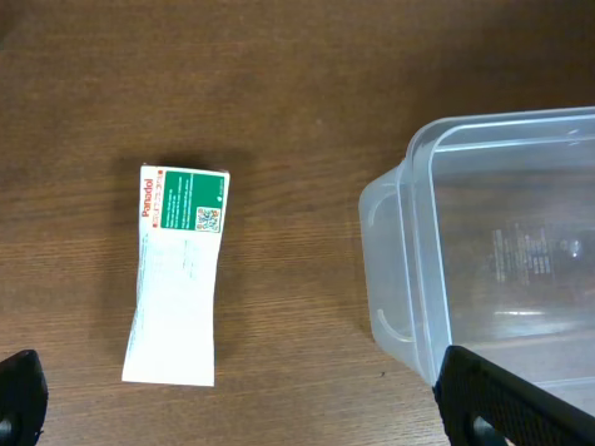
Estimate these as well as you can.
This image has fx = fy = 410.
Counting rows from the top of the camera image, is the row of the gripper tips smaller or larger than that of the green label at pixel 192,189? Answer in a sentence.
The row number is larger for the gripper tips.
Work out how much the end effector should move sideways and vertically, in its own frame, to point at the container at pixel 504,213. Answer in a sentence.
Go 176 mm right and 41 mm down.
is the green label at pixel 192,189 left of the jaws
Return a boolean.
True
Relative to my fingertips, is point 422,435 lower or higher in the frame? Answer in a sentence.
Point 422,435 is lower in the frame.
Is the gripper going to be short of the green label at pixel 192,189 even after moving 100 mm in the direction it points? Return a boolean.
True
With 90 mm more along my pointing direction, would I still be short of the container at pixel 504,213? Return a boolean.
True
